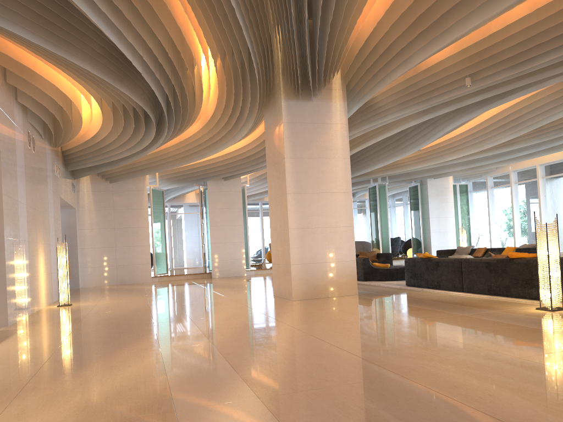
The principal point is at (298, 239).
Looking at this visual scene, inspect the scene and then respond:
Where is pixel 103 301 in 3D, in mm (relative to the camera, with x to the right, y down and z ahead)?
(-4203, 1341, 10493)

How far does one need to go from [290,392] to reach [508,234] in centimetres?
1894

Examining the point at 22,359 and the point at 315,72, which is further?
the point at 315,72

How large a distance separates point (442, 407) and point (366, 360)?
120 cm

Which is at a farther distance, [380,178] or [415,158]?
[380,178]

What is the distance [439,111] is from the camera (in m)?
10.1

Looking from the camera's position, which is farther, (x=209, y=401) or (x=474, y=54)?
(x=474, y=54)

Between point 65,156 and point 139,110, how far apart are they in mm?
5721

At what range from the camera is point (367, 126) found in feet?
35.6

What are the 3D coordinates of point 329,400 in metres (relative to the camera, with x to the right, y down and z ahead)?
(0.18, 0.95, 2.88)

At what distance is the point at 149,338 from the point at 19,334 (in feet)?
6.94

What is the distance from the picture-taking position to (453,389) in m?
2.96

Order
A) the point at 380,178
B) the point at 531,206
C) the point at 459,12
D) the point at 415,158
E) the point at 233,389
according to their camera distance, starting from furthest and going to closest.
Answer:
1. the point at 380,178
2. the point at 531,206
3. the point at 415,158
4. the point at 459,12
5. the point at 233,389

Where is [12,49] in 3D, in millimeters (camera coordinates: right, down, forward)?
(-4179, -2769, 7124)

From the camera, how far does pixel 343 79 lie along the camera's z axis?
8.94m

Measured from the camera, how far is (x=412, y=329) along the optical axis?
5065mm

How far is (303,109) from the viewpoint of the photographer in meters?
8.67

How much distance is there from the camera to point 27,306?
8423 mm

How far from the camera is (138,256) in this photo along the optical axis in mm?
17082

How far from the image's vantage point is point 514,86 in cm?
854

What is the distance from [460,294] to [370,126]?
452 centimetres

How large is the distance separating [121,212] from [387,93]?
35.8 ft

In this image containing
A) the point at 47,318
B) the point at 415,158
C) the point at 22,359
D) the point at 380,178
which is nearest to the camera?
the point at 22,359
